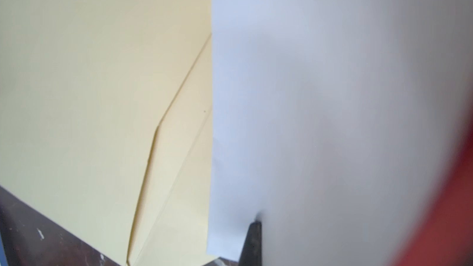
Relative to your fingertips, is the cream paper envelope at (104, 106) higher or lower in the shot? higher
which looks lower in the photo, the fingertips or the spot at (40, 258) the spot at (40, 258)
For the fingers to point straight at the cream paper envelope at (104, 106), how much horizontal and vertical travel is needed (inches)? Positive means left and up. (3.5, 1.7)
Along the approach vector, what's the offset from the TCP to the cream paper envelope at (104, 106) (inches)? 1.5
